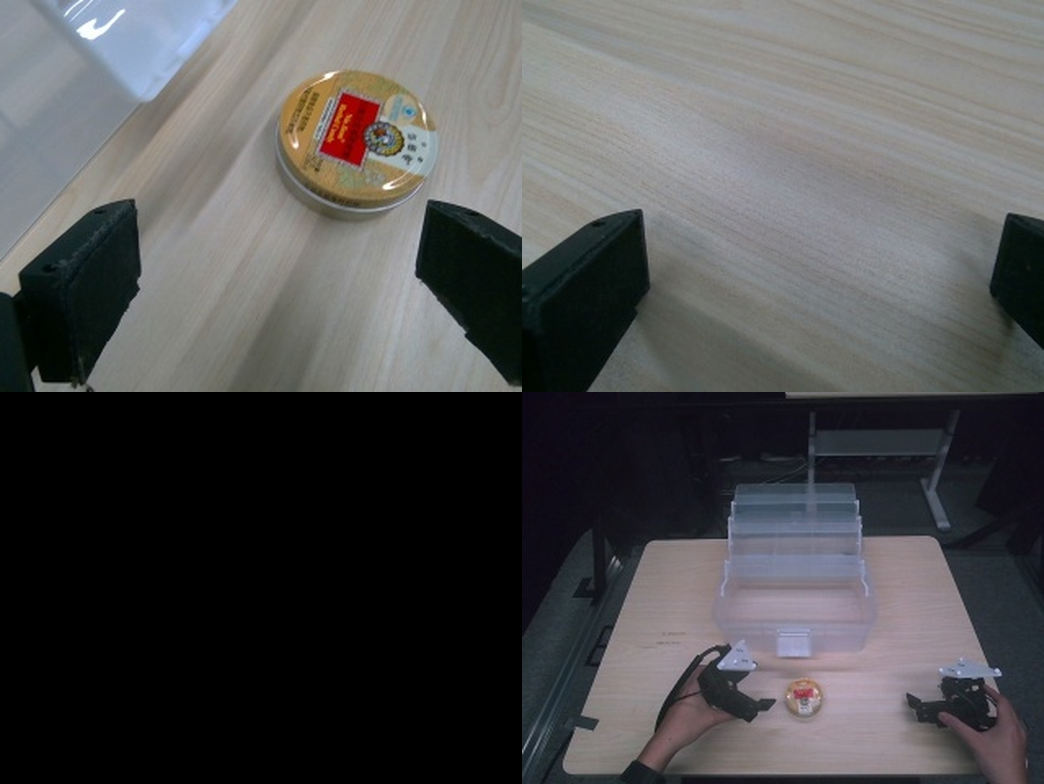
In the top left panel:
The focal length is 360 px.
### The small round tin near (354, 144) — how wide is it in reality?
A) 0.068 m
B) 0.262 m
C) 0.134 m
A

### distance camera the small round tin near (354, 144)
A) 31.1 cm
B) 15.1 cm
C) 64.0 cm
B

